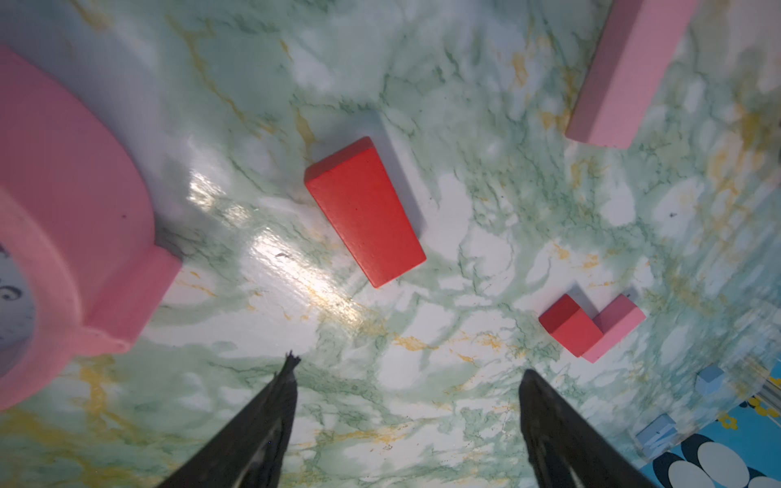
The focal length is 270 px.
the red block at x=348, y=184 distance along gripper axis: 4.0 cm
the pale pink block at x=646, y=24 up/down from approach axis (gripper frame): Up: 10.8 cm
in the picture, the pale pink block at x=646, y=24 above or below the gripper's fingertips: Above
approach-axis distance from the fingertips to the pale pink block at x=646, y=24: 7.3 cm
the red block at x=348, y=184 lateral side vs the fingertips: Left
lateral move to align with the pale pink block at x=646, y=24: Right: 10.0 cm
